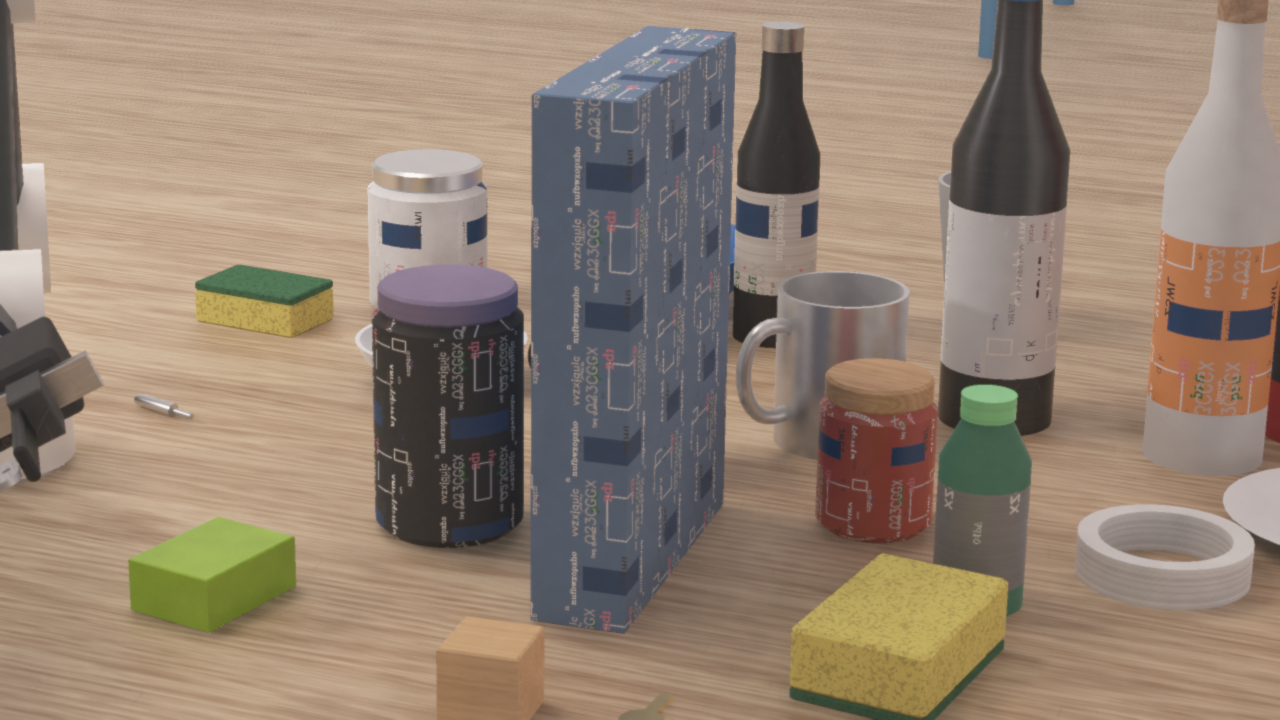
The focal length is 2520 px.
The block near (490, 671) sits 4.0 feet from the camera.
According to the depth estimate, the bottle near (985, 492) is 4.4 feet from the camera.
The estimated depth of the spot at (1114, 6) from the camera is 10.5 feet.
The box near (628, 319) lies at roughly 4.3 feet from the camera.
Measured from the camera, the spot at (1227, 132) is 5.1 feet away.
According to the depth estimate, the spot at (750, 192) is 5.9 feet from the camera.
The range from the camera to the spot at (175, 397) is 5.6 feet.
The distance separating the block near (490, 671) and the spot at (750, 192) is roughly 2.2 feet.
